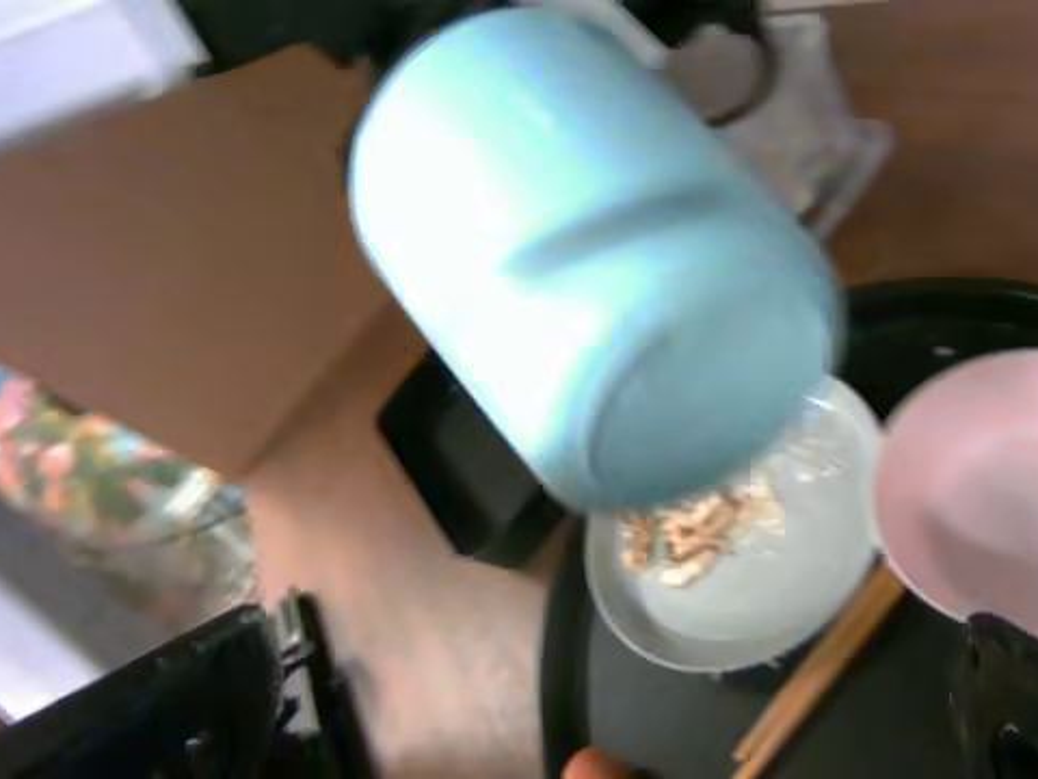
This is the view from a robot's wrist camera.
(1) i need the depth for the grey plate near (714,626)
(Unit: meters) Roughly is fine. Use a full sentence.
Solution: From the lens, the grey plate near (714,626) is about 0.37 m away.
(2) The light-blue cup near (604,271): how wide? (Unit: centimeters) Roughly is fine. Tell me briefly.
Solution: Edge to edge, the light-blue cup near (604,271) spans 6 cm.
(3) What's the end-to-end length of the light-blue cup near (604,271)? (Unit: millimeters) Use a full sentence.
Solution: Based on the photo, the length of the light-blue cup near (604,271) is estimated at 100 mm.
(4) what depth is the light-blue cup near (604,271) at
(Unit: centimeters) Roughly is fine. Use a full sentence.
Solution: Seen from the camera, the light-blue cup near (604,271) lies at a depth of 11 cm.
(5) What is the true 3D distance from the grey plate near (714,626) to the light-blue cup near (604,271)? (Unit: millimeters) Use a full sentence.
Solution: The straight-line distance between the grey plate near (714,626) and the light-blue cup near (604,271) is 307 mm.
